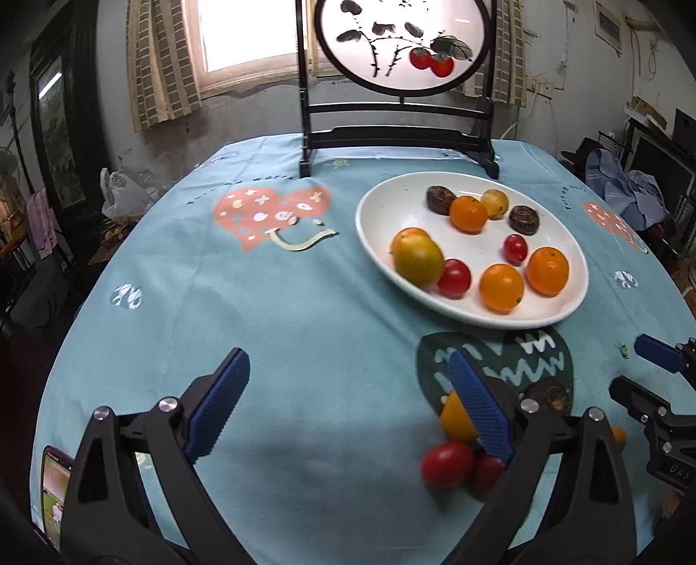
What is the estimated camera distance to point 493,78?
0.341 m

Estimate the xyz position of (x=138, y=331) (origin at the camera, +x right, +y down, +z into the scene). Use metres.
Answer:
(-0.198, 0.053, 0.190)

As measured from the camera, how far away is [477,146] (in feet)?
1.453

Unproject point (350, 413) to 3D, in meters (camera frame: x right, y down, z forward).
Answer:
(0.001, 0.088, 0.155)

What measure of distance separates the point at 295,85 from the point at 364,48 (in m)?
0.668

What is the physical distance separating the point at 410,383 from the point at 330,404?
5.6 centimetres

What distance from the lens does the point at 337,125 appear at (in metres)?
0.962

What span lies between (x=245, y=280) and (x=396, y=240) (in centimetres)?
14.1

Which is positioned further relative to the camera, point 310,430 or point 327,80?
point 327,80

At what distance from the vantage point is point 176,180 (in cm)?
103.9

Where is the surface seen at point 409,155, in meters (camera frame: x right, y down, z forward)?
(0.118, -0.231, 0.469)

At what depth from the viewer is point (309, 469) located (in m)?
0.128

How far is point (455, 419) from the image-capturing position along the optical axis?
0.415 ft

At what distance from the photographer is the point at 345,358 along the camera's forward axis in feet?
0.601

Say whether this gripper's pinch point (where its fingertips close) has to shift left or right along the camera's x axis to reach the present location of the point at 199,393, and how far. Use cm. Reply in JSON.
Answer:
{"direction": "left", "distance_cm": 5.0}

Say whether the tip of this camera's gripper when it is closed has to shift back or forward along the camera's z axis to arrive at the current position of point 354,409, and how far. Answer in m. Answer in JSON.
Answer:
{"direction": "forward", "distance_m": 0.026}

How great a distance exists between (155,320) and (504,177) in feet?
1.863

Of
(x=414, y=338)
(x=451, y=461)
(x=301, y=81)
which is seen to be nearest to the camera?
(x=451, y=461)

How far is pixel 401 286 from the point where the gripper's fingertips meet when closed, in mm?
75

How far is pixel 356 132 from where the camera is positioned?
434 millimetres

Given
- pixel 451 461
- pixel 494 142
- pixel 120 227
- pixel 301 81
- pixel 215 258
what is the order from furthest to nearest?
pixel 120 227, pixel 494 142, pixel 301 81, pixel 215 258, pixel 451 461

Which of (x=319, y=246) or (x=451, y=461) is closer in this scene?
(x=451, y=461)

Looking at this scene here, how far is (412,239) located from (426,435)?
0.137 metres

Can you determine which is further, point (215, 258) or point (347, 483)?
point (215, 258)

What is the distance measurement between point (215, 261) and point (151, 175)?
123.8 cm

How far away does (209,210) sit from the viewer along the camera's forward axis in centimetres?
31.5

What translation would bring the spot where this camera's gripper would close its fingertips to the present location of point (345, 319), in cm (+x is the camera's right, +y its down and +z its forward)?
(-0.2, -0.1, 7.5)
